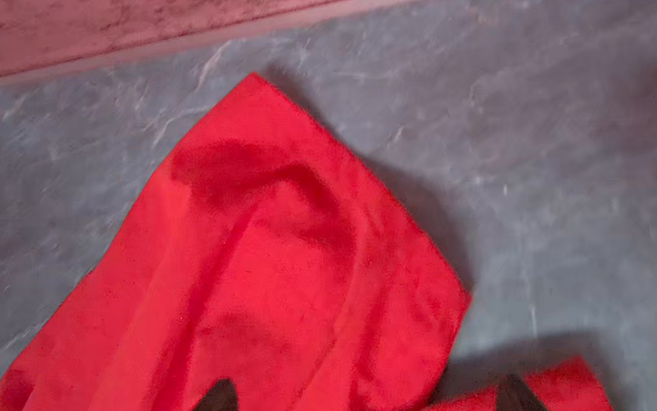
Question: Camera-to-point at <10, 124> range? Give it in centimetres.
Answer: 50.3 cm

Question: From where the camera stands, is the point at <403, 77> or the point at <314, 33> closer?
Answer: the point at <403, 77>

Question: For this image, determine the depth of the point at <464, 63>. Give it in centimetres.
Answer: 28.7 cm

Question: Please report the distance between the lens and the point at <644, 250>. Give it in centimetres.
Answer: 21.7 cm

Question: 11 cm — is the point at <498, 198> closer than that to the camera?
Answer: no

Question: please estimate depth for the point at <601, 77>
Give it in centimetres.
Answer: 24.6 cm

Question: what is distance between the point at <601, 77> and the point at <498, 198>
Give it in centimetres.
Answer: 9.6 cm

